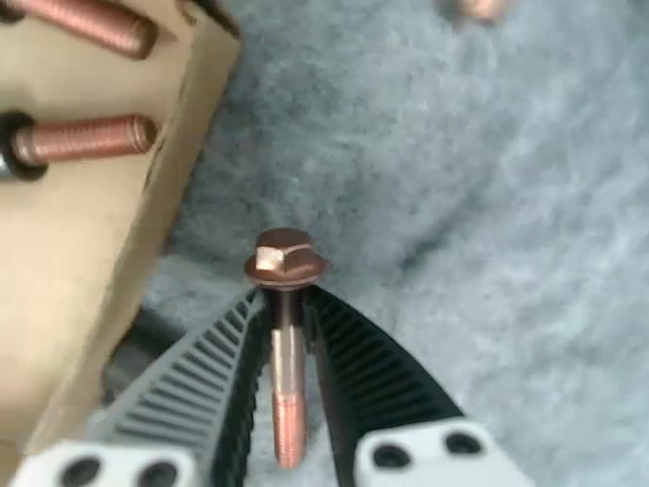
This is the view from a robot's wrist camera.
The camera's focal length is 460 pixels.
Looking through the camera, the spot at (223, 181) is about 12.2 centimeters away.
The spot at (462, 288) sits 12.1 centimeters from the camera.
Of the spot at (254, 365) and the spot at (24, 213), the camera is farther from the spot at (24, 213).
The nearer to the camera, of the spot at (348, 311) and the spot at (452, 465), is the spot at (452, 465).
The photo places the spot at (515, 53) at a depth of 10.6 centimeters.
